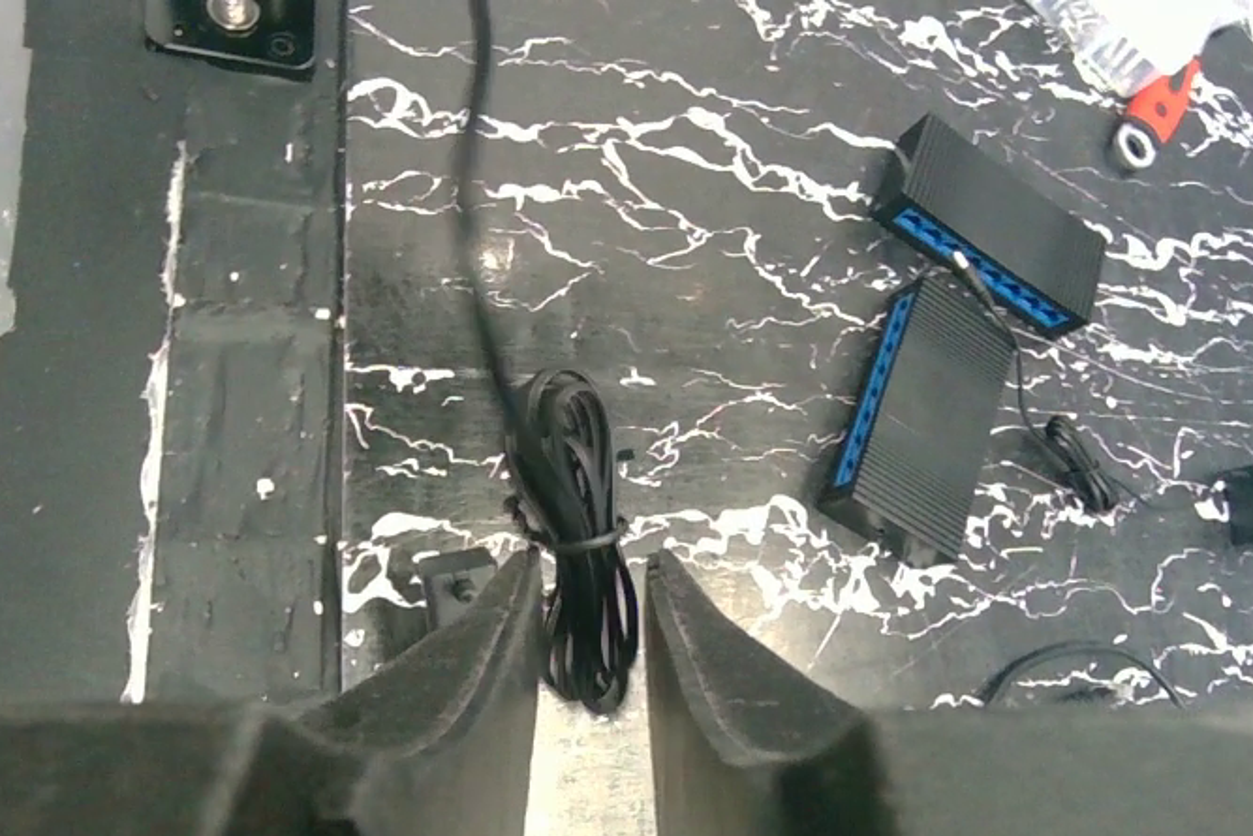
(1) Is the ribbed black box at pixel (913, 449) narrow enough to grasp if the fingers open to 4.1 centimetres?
Solution: no
(2) Considering only horizontal position, should the ribbed black box at pixel (913, 449) be moved right or left to be centred in the frame?
Solution: left
